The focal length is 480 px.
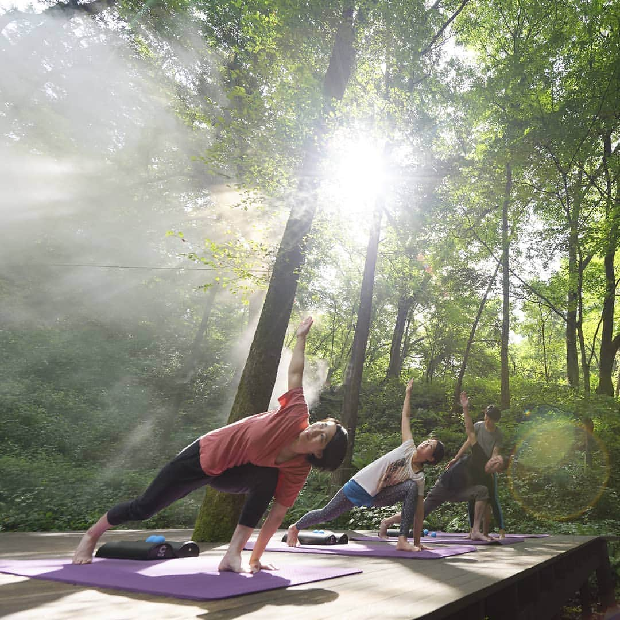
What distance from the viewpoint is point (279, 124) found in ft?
27.9

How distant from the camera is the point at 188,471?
112 inches

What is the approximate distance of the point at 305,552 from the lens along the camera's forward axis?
14.3 ft

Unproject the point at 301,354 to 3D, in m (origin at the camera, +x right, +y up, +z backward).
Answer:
(-0.06, -0.30, -3.24)

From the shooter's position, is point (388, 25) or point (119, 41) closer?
point (388, 25)

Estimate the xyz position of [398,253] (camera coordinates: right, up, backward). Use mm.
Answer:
(2640, 1683, -14273)

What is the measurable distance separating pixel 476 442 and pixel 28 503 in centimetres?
866

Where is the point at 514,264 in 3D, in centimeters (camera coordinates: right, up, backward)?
(689, 152, -1614)

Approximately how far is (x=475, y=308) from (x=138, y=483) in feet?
49.0

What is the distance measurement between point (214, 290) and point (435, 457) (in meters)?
17.9

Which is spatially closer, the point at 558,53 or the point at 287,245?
the point at 287,245

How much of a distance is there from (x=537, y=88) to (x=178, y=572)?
14.6 meters

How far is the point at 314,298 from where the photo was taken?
12.3m

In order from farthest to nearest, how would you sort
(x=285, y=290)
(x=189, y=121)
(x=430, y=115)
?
(x=189, y=121) → (x=430, y=115) → (x=285, y=290)

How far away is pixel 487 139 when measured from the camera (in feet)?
51.0

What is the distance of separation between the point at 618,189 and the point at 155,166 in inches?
639

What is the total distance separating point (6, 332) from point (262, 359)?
15.7m

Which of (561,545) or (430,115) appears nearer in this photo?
(561,545)

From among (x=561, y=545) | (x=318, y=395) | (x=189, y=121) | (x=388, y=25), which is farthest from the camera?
(x=318, y=395)

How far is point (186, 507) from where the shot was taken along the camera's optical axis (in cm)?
1019

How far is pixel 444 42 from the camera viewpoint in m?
13.5

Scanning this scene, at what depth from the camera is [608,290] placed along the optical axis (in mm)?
12945

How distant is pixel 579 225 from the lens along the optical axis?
1305 centimetres
